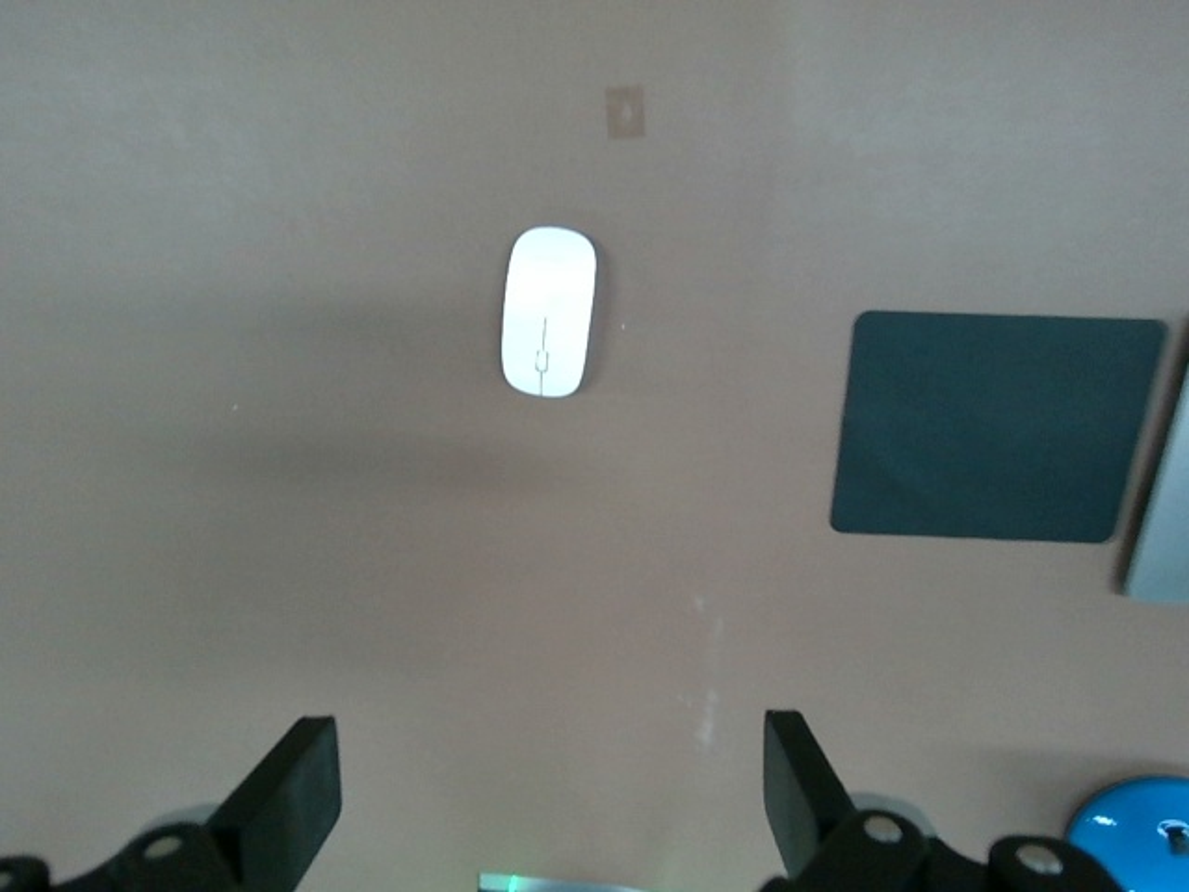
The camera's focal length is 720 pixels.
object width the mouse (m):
0.06
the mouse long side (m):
0.11
